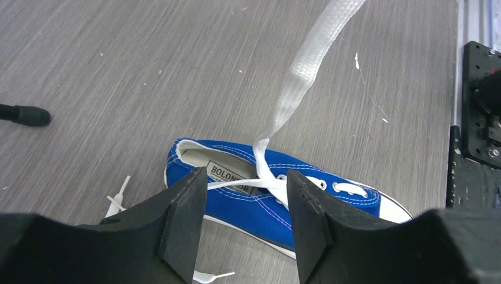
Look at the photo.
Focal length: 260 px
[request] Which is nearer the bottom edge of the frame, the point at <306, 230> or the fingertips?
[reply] the point at <306, 230>
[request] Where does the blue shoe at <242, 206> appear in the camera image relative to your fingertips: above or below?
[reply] below
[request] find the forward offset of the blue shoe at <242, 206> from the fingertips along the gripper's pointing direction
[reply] 1.2 centimetres
